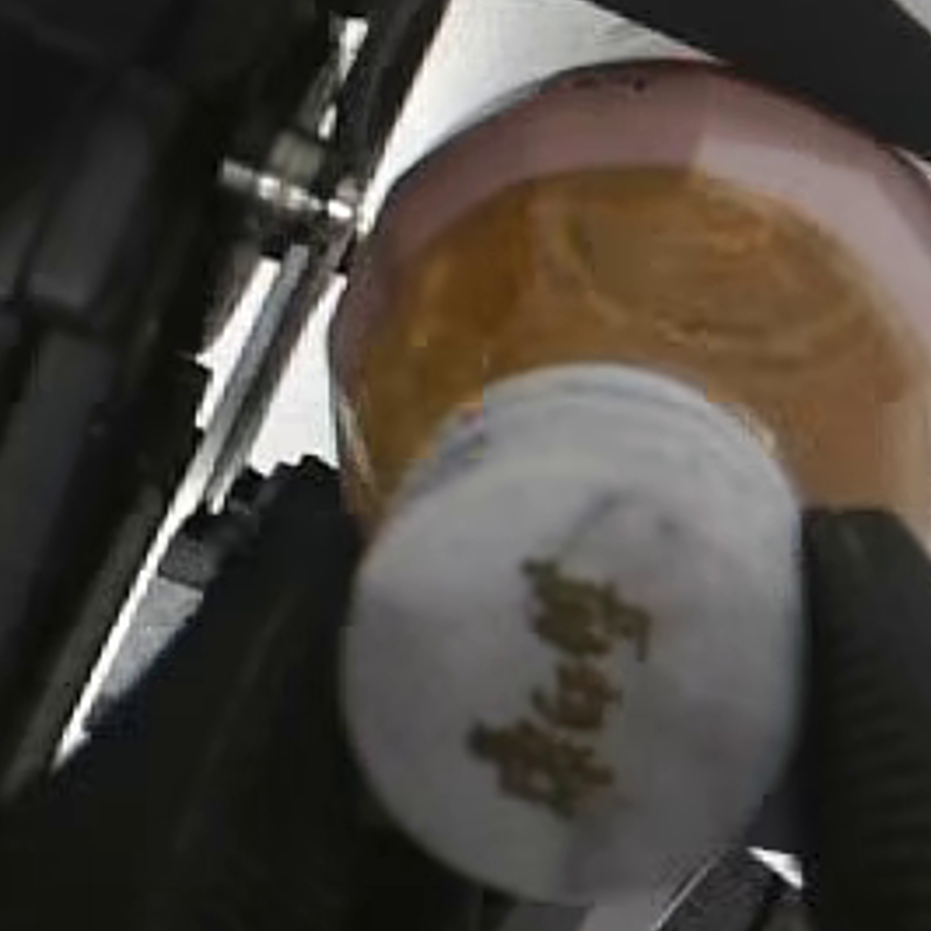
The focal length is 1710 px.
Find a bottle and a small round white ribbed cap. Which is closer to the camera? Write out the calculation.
Bottle: pixel (659, 313), depth ≈ 13.5 cm
Small round white ribbed cap: pixel (575, 628), depth ≈ 10.2 cm
Compare the depths: 10.2 < 13.5
Closer: small round white ribbed cap
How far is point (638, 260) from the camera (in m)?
0.137
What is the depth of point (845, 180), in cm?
14.5
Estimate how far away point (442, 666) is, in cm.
10.3
